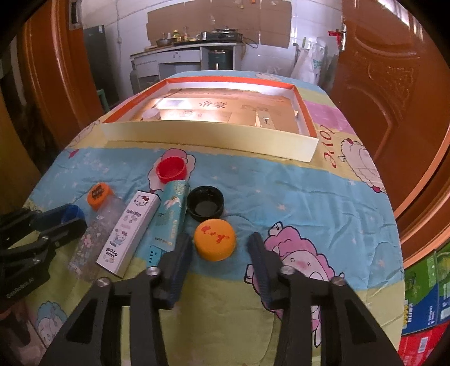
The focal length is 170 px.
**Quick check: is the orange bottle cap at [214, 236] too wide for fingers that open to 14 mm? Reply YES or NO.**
YES.

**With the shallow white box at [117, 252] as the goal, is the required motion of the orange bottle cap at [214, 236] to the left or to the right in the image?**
Left.

